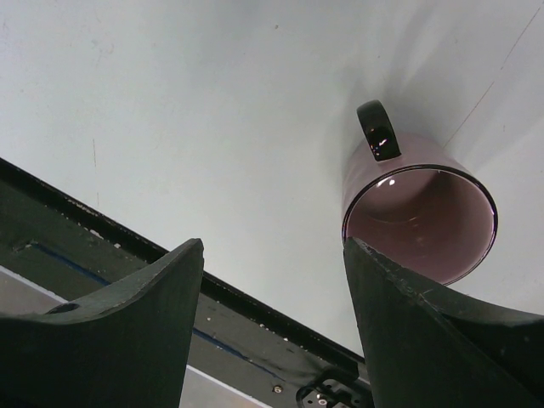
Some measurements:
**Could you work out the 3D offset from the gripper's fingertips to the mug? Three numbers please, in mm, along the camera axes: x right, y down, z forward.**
[118, -17, 124]

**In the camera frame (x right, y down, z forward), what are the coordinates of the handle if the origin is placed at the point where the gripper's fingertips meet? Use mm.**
[57, -61, 35]

